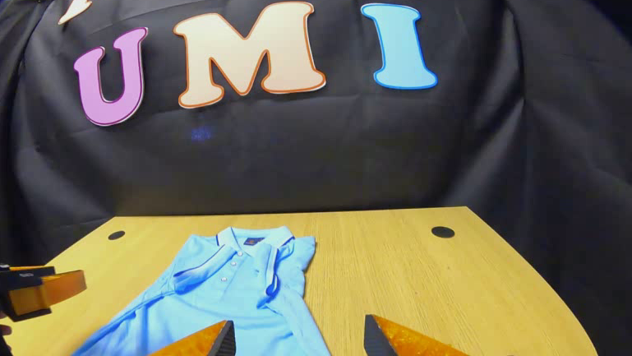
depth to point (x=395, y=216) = 0.629 meters
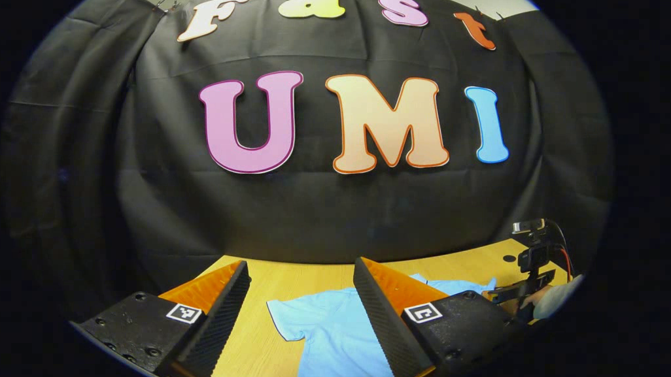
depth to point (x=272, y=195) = 0.528 meters
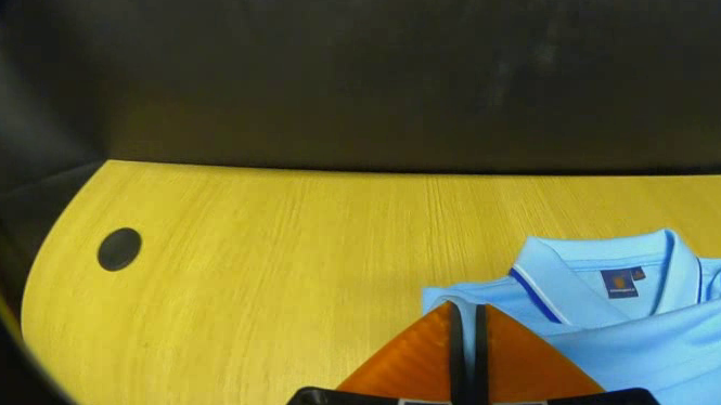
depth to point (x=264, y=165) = 0.297 meters
